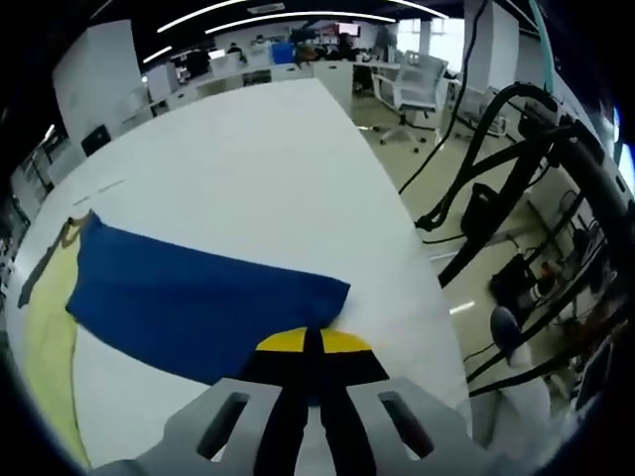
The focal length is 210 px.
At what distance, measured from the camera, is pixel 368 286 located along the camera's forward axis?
0.137 m

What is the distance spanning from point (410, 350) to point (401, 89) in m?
1.841

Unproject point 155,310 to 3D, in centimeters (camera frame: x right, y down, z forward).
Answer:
(-12.7, 5.8, 12.5)

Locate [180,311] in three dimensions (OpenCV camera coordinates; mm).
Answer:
(-99, 55, 126)

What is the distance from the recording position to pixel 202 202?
0.667 ft

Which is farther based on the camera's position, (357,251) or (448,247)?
(448,247)

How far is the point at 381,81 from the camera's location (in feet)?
4.537

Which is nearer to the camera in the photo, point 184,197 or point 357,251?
point 357,251

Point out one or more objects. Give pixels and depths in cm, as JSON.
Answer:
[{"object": "blue sleeve", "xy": [198, 297], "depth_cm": 13.3}]

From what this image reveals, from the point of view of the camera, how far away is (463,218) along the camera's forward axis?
107.3 centimetres

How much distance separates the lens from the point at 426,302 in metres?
0.125

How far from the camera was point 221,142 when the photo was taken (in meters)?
0.300

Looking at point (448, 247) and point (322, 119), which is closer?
point (322, 119)

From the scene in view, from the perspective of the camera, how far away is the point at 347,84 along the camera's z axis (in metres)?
1.675

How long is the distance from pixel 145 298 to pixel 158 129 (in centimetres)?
64.1

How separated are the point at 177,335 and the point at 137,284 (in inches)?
3.01

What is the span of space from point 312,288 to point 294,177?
0.429 feet

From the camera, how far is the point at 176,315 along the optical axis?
0.124m
